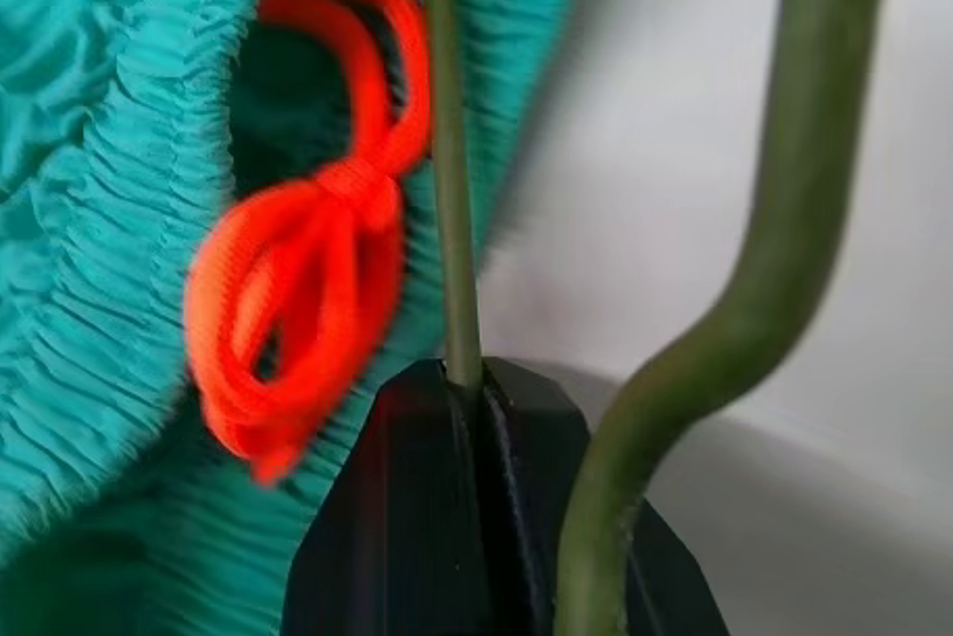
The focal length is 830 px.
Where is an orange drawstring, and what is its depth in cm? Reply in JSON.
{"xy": [297, 265], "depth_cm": 8.5}
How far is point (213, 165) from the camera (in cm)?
8.8
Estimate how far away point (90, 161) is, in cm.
8.9
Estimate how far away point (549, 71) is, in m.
0.093
